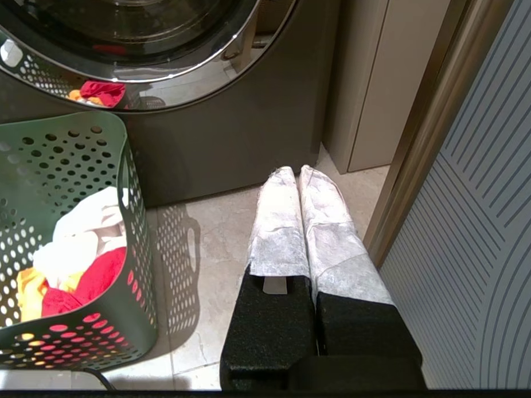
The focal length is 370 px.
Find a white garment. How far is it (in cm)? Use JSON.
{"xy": [88, 235], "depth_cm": 71.2}
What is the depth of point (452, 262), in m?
0.43
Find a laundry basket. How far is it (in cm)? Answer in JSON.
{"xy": [19, 172], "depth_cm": 66.9}
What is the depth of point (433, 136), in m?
0.39
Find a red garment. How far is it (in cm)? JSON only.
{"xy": [108, 92], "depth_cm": 60.2}
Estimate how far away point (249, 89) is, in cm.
67.9
